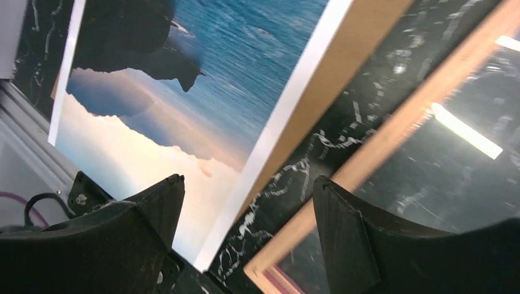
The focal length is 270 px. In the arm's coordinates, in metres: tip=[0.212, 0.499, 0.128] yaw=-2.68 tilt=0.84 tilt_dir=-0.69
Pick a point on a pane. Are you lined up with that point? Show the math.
Pane: pixel (444, 183)
Where the gripper would land if lowered vertically: (297, 155)
Gap right in the image ~ 0.118 m
Gap up in the image ~ -0.016 m
Image right, in the arm's axes = (cos(yaw), sin(yaw)) = (cos(-2.68), sin(-2.68)) = (-0.895, -0.445)
Image up, in the arm's axes = (-sin(yaw), cos(yaw)) = (0.445, -0.895)
Move = gap right * image right + gap up * image up = 0.118 * (-0.895, -0.445) + (-0.016) * (0.445, -0.895) = (-0.113, -0.038) m
New position = tip + move = (0.212, 0.499) + (-0.113, -0.038) = (0.099, 0.461) m
Length of the move = sqrt((-0.113)**2 + (-0.038)**2) = 0.119 m
Lined up (within 0.02 m)? 0.119 >= 0.02, so no
